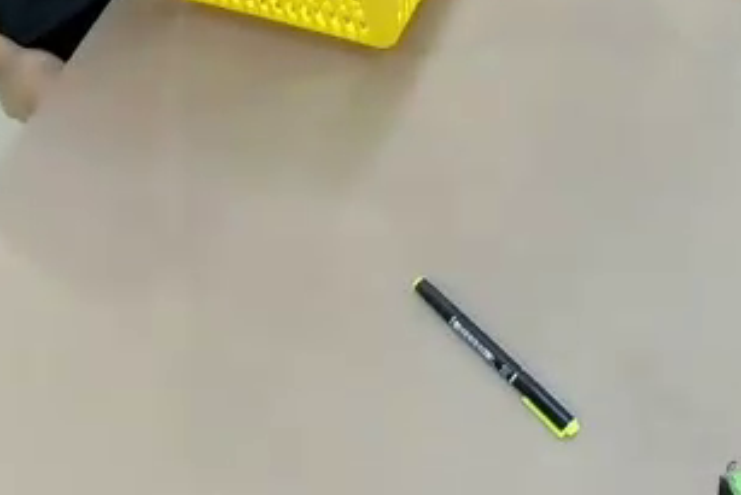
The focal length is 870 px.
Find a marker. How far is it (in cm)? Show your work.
Position in the image: (549, 409)
Edge pixels: (418, 279), (573, 434)
Size in pixels = sqrt((573 - 418)^2 + (434 - 279)^2) = 219 px
True size: about 13.3 cm
Depth = focal length * true size / size in pixels = 870 * 13.3 / 219 = 52.8 cm
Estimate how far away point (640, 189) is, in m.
0.560
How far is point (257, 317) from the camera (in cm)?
54.3
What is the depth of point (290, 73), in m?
0.620
